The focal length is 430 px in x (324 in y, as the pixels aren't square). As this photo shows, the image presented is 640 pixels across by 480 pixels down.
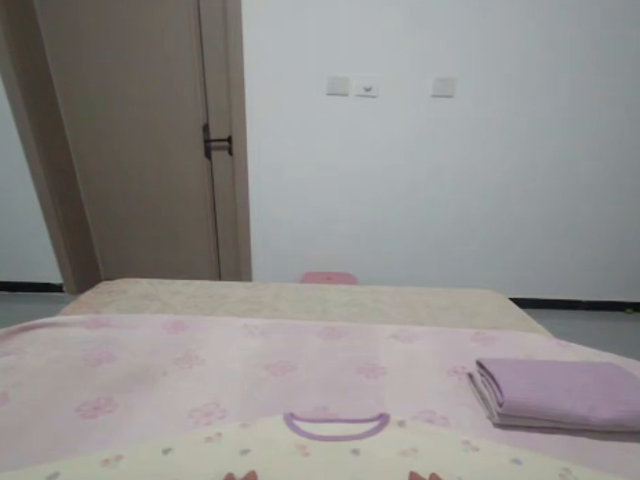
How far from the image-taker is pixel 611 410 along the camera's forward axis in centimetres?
48.9

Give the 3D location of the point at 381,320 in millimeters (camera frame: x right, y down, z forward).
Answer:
(128, 223, 866)

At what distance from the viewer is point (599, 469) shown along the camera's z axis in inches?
17.14

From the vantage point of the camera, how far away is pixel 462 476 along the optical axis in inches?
16.47

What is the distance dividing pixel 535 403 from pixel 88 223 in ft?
7.426

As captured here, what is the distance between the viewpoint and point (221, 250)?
2226mm

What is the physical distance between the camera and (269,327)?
81.9 centimetres

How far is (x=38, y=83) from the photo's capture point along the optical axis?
1902 millimetres

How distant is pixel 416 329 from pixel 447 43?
1.403 meters

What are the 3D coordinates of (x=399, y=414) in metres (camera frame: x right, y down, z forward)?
(0.106, 0.309, 0.531)

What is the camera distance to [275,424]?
1.661 feet

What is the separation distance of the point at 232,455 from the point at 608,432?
48.1cm

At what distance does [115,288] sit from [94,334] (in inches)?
11.35

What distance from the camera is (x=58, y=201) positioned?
2.045 metres

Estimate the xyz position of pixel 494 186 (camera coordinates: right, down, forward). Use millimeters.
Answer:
(655, -253, 1669)

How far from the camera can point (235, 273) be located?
7.208 ft

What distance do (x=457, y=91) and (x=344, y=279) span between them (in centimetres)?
101.7

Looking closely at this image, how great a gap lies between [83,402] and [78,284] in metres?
1.879
